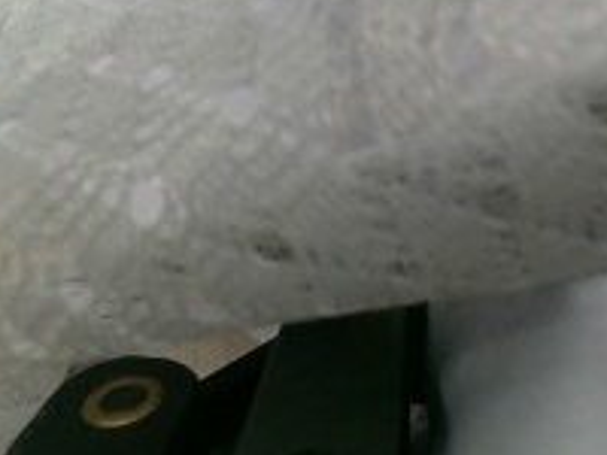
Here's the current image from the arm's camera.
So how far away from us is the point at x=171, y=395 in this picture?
70 mm or so.
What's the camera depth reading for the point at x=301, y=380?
About 67 mm from the camera.
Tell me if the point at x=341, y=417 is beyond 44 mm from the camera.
Yep.
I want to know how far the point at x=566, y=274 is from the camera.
Roughly 63 mm.
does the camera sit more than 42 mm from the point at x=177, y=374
Yep.
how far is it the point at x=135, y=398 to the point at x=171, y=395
Roughly 3 mm in a straight line.
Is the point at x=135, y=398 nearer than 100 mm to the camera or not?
Yep.
